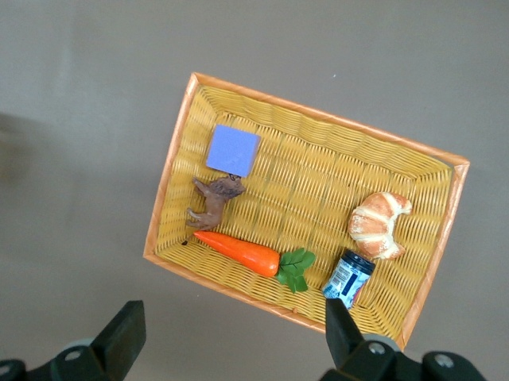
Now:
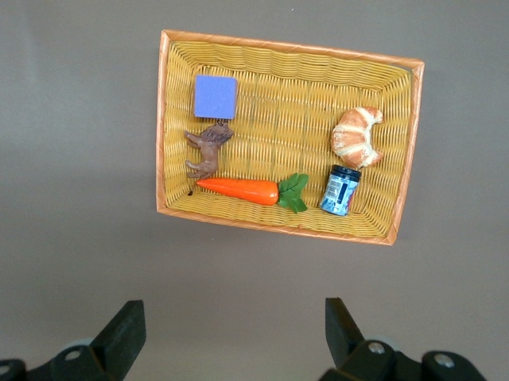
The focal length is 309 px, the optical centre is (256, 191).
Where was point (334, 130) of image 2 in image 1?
[354, 211]
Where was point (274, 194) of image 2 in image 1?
[274, 266]
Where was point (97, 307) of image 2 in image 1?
[58, 339]
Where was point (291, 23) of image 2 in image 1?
[330, 89]
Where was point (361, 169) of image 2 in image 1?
[376, 260]
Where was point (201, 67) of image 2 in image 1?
[227, 114]
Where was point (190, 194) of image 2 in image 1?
[184, 243]
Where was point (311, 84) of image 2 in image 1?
[339, 156]
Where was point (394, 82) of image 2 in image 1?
[431, 175]
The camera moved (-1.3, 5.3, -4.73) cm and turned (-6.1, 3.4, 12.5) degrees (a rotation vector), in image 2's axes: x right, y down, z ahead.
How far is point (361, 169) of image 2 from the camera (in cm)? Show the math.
In image 1: (376, 260)
Lens distortion: small
With the camera's turn undone = (376, 260) rotated by (6.1, -3.4, -12.5) degrees = (362, 201)
Parallax in y = 201 - 169 = 32 px
Pixels from centre = 201 - 191 = 10 px
Depth = (focal length * move down - pixels from centre * move ahead) / parallax = (309 * 5.3 - 10 * (-4.73)) / 32 = (1637.7 - (-47.3)) / 32 = 1685 / 32 = 52.7 cm
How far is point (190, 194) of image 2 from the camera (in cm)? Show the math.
In image 1: (184, 243)
Lens distortion: small
With the camera's turn undone = (184, 243) rotated by (6.1, -3.4, -12.5) degrees = (175, 227)
Parallax in y = 227 - 194 = 33 px
Pixels from centre = 227 - 191 = 36 px
Depth = (focal length * move down - pixels from centre * move ahead) / parallax = (309 * 5.3 - 36 * (-4.73)) / 33 = (1637.7 - (-170.28)) / 33 = 1807.98 / 33 = 54.8 cm
